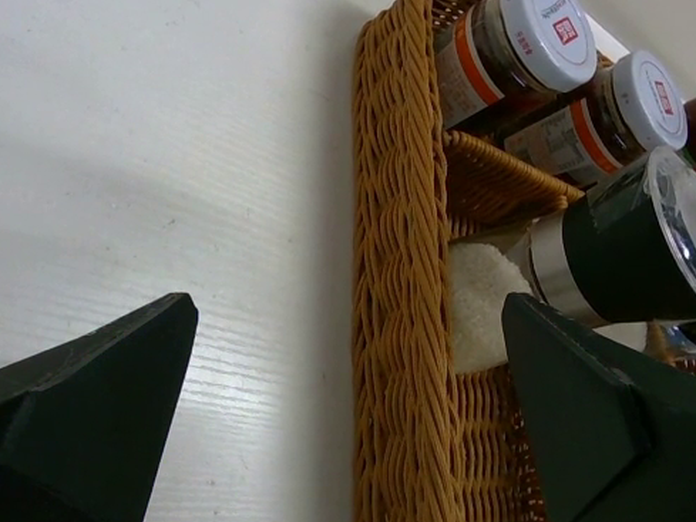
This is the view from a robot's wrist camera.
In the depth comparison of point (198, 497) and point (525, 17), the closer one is point (198, 497).
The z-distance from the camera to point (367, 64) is 30.0 centimetres.
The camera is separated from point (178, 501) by 19.8 centimetres.
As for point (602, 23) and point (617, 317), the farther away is point (602, 23).
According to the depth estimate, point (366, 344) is 24.9 centimetres from the camera.
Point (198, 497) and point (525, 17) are 23.6 centimetres apart.
